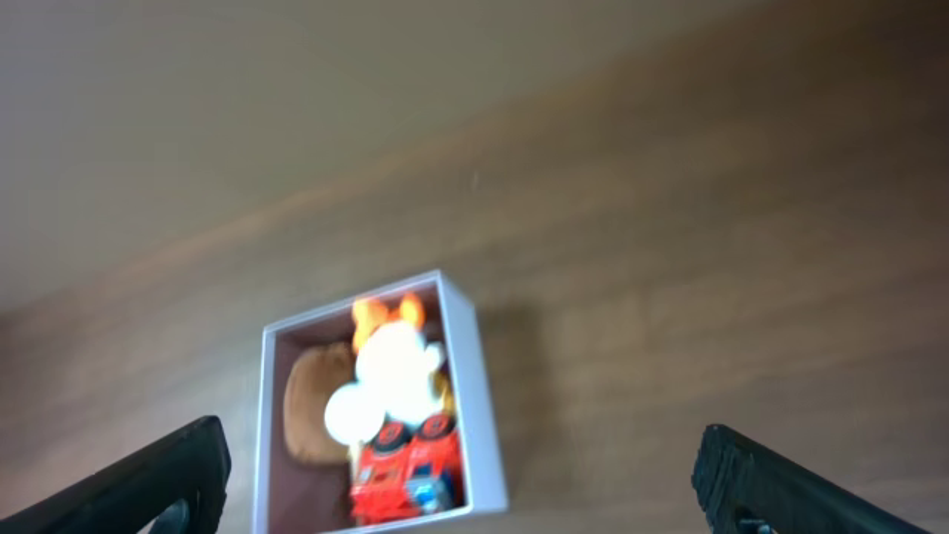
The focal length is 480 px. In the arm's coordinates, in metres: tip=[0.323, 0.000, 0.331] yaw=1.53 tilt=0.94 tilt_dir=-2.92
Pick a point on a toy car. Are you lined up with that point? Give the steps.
Toy car: at (407, 484)
Spot straight below the gripper: (612, 490)
Gap right in the image ≈ -0.145 m
Gap up in the image ≈ 0.002 m
Image right, in the arm's axes = (cos(yaw), sin(yaw)) = (cos(1.53), sin(1.53)) = (0.041, 0.999)
Image up, in the arm's axes = (-sin(yaw), cos(yaw)) = (-0.999, 0.041)
Move = gap right × image right + gap up × image up = -0.145 × (0.041, 0.999) + 0.002 × (-0.999, 0.041) = (-0.008, -0.145) m
New position = tip + move = (0.323, 0.000) + (-0.008, -0.145) = (0.315, -0.145) m
Length of the move = √((-0.008)² + (-0.145)²) = 0.145 m
Lined up (within 0.02 m)? 0.145 ≥ 0.02, so no
